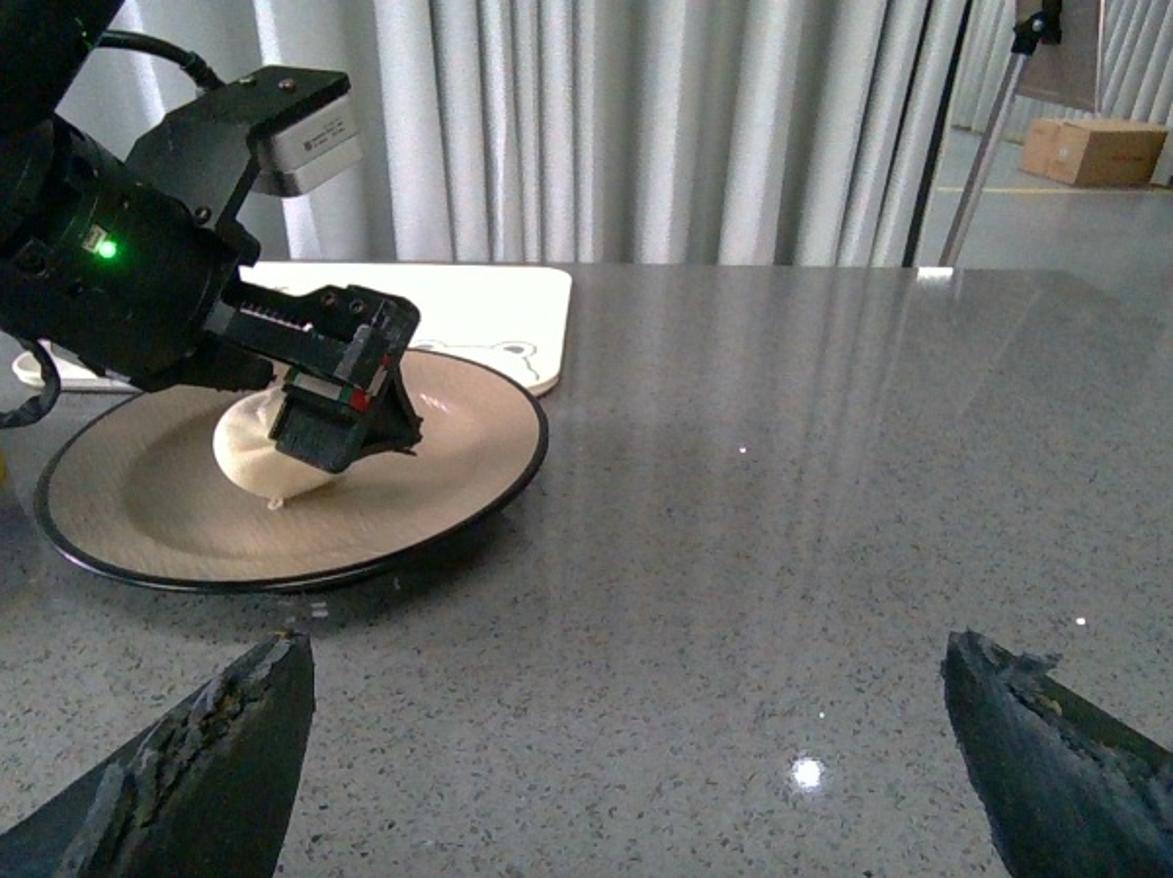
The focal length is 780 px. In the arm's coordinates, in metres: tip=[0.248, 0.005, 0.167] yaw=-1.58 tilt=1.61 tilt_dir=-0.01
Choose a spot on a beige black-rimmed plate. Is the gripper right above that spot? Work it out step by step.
Beige black-rimmed plate: at (139, 506)
Going straight down, the gripper lands: below the image
Offset right in the image ≈ -0.193 m
Offset up in the image ≈ 0.215 m
Image right, in the arm's axes = (cos(yaw), sin(yaw)) = (cos(-1.58), sin(-1.58)) = (-0.009, -1.000)
Image up, in the arm's axes = (-sin(yaw), cos(yaw)) = (1.000, -0.009)
Move = offset right × image right + offset up × image up = -0.193 × (-0.009, -1.000) + 0.215 × (1.000, -0.009) = (0.217, 0.191) m
Target = tip + move = (0.248, 0.005) + (0.217, 0.191) = (0.465, 0.196) m
Distance to move = √(0.217² + 0.191²) = 0.289 m
Lined up (within 0.02 m)? 0.289 ≥ 0.02, so no
